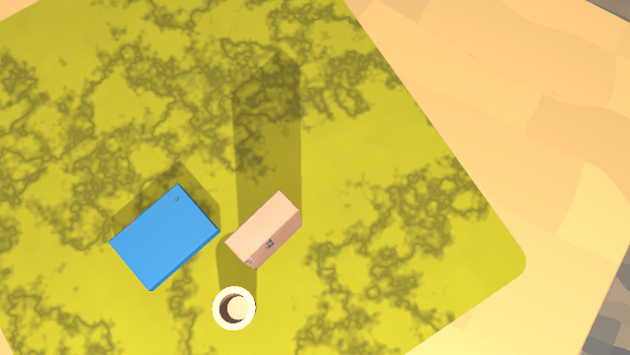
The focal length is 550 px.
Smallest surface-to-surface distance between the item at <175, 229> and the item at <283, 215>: 2.3 cm
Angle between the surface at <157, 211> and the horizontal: 0 degrees
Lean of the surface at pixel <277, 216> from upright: 90 degrees
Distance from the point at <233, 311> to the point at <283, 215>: 10.7 cm
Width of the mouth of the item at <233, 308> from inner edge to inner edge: 2.2 cm
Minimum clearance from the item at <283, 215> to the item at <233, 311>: 1.6 cm
